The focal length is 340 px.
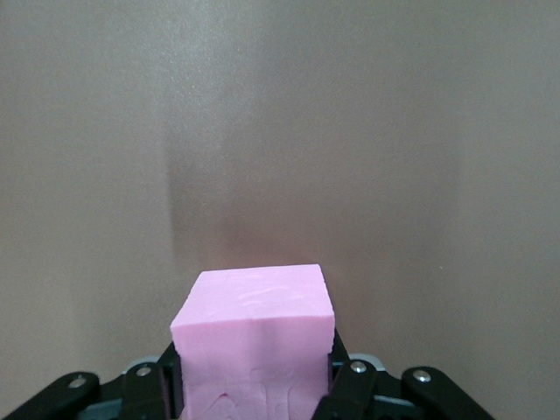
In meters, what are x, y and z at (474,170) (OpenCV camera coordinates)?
(0.099, -0.021, 0.173)

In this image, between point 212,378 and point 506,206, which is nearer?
point 212,378

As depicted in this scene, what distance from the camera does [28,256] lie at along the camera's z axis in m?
0.18

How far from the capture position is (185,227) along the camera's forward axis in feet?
0.58

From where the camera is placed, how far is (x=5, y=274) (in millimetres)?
177

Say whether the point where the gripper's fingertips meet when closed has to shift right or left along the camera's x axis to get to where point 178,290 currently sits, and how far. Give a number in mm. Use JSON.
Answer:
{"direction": "left", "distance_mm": 44}

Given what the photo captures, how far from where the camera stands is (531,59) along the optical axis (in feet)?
0.54

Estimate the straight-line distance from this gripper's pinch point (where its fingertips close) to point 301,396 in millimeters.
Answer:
45

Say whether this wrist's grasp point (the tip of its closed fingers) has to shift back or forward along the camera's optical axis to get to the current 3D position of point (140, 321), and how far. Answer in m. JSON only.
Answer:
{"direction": "forward", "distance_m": 0.019}

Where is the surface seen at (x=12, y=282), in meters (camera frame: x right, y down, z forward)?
(-0.143, 0.038, 0.178)

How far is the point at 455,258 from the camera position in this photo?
0.18 meters

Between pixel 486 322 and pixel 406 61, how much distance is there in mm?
147

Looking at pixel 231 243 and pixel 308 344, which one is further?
pixel 231 243

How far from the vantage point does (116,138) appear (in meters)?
0.17

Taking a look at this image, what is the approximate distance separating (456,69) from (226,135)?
11.8cm

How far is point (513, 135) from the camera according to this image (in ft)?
0.56

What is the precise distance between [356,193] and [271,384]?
98mm

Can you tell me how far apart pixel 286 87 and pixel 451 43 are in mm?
83

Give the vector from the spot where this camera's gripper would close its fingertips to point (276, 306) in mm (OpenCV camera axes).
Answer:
(9, -24, -36)

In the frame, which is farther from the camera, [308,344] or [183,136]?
[183,136]

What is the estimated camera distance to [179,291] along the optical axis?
0.18 metres

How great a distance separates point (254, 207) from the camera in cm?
17.5

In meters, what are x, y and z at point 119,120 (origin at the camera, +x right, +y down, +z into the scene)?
(-0.081, -0.045, 0.167)

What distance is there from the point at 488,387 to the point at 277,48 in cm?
21.9
